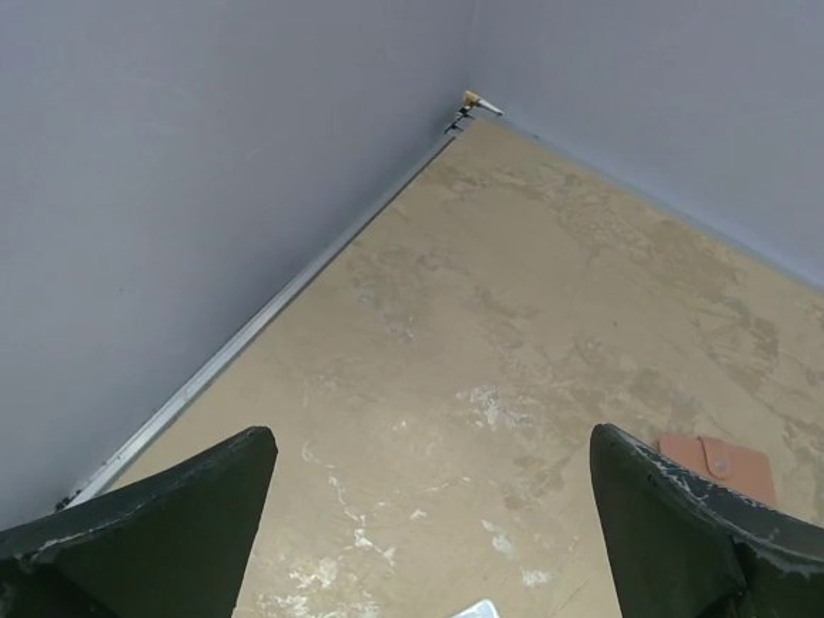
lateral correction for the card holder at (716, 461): right
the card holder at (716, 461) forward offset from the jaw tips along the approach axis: 17.0 centimeters
